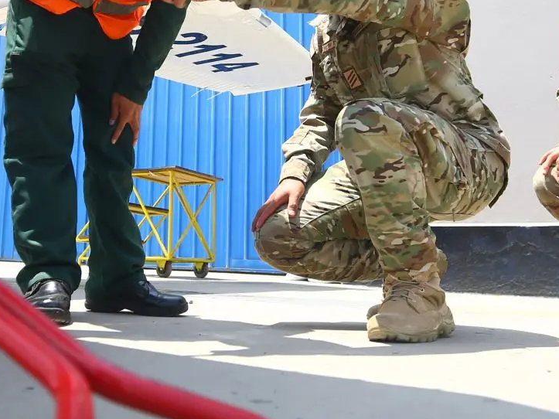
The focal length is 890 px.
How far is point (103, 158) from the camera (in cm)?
263.8
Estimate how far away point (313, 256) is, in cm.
244.1
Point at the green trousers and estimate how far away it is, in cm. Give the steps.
Position in the image: (49, 147)
Edge pixels: (42, 8), (87, 294)
Size in the image = √((87 - 42)² + (294 - 8)²) = 290 px
Real size ≈ 80.3 cm
Distance = focal length · real size / size in the image = 890 · 80.3 / 290 = 246.4 cm
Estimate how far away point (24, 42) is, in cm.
243.7
